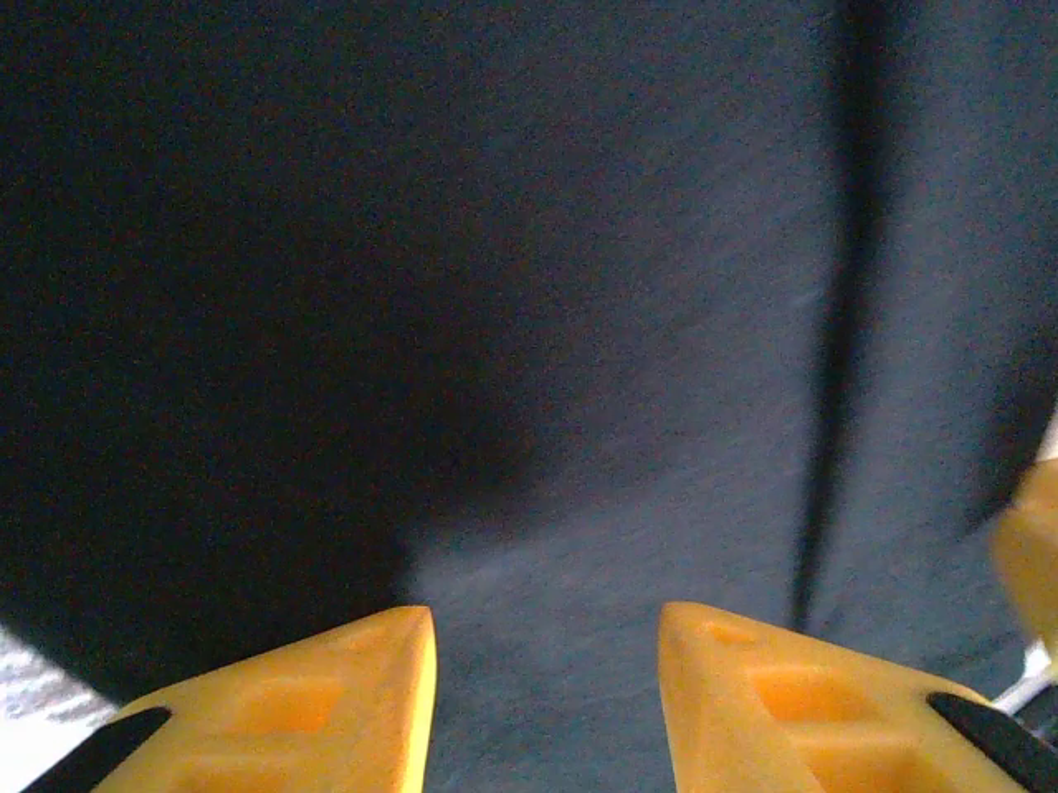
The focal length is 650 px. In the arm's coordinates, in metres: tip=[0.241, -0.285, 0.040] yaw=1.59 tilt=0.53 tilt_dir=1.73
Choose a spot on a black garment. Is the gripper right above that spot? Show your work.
Black garment: at (549, 321)
Spot straight below the gripper: (495, 572)
Gap right in the picture ≈ 0.009 m
Gap up in the picture ≈ 0.043 m
Picture right, in the arm's axes = (cos(yaw), sin(yaw)) = (cos(1.59), sin(1.59)) = (-0.019, 1.000)
Picture up, in the arm's axes = (-sin(yaw), cos(yaw)) = (-1.000, -0.019)
Move = gap right × picture right + gap up × picture up = 0.009 × (-0.019, 1.000) + 0.043 × (-1.000, -0.019) = (-0.043, 0.008) m
New position = tip + move = (0.241, -0.285) + (-0.043, 0.008) = (0.198, -0.277) m
Length of the move = √((-0.043)² + 0.008²) = 0.044 m
Lined up (within 0.02 m)? 0.044 ≥ 0.02, so no
